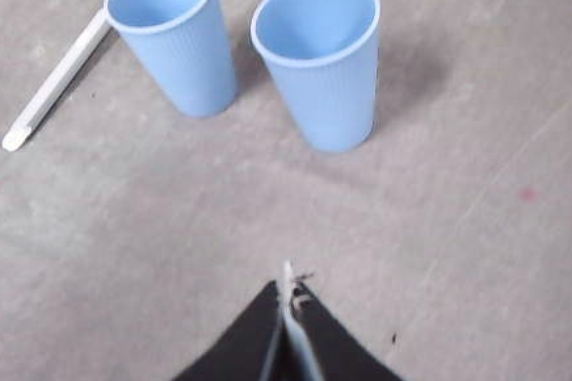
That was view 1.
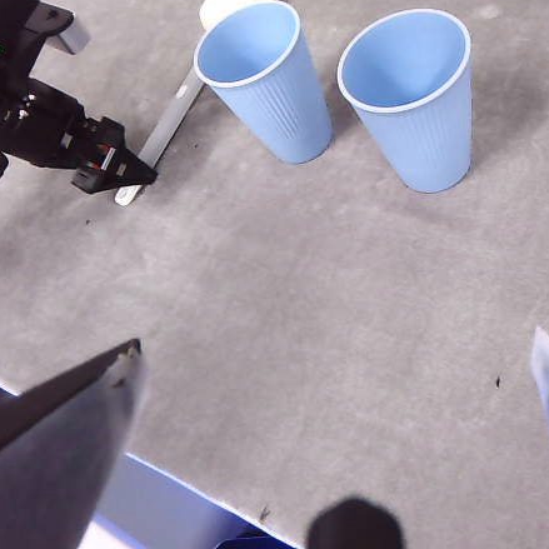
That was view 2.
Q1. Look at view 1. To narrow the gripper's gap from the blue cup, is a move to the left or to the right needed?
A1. left

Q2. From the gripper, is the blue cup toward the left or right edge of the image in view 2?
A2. right

